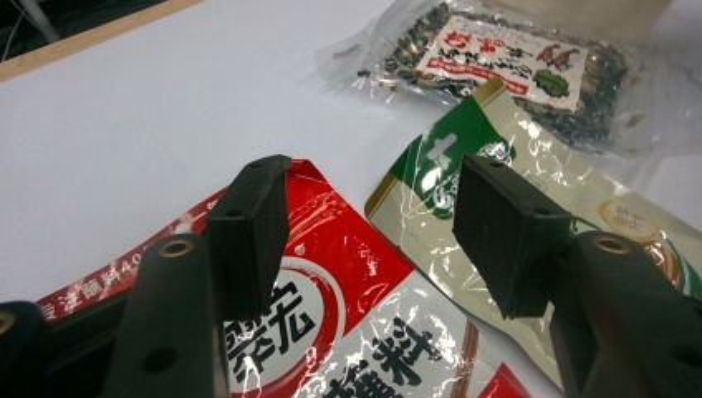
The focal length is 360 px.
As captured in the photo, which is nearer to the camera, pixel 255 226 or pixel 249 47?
pixel 255 226

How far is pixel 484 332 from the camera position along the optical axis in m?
0.175

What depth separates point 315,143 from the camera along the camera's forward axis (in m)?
0.253

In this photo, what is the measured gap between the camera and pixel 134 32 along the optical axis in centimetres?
34.4

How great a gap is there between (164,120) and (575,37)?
0.353 m

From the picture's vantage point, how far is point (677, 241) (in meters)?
0.185

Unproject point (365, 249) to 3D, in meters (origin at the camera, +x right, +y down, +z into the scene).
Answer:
(0.008, 0.027, 0.195)

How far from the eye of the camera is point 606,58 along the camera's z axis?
0.966 ft

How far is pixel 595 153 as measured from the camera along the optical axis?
0.756ft

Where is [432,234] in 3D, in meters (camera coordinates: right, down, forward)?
(0.045, 0.019, 0.197)

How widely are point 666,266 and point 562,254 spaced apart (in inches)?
5.92

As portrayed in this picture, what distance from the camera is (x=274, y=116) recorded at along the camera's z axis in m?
0.270

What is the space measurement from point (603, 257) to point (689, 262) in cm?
16.4

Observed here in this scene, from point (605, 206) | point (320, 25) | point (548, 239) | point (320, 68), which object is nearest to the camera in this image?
point (548, 239)

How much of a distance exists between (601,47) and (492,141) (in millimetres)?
177

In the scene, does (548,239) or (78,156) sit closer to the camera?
(548,239)

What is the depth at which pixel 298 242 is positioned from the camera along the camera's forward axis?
193 millimetres

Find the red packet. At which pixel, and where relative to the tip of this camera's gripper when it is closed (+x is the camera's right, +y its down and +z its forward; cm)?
[331,274], offset (-1.5, 4.3, 7.9)
